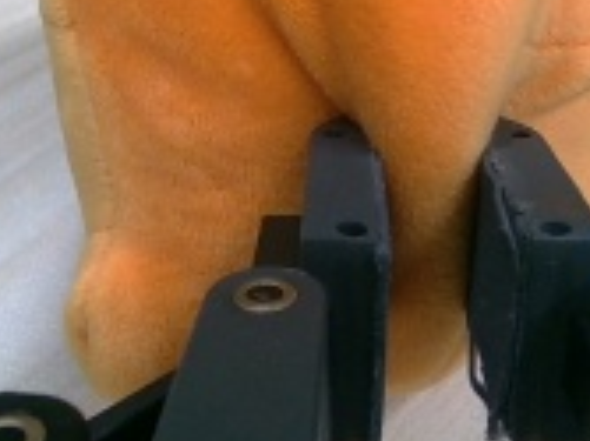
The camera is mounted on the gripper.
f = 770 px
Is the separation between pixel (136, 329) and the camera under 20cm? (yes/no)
yes

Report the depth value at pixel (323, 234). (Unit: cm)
The camera sees pixel (323, 234) at a depth of 7.7cm.

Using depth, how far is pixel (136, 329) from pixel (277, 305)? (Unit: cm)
The 3D distance between pixel (136, 329) and pixel (277, 305) comes to 3.9cm.

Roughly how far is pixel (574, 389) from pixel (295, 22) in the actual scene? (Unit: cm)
The distance separating pixel (574, 389) and pixel (295, 22) is roughly 5.1cm.

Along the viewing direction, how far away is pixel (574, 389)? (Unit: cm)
Looking through the camera, pixel (574, 389) is about 7.7cm away.

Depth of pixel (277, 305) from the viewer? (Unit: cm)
Pixel (277, 305) sits 7.1cm from the camera.

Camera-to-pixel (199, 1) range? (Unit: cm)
Pixel (199, 1) lies at roughly 9.1cm from the camera.

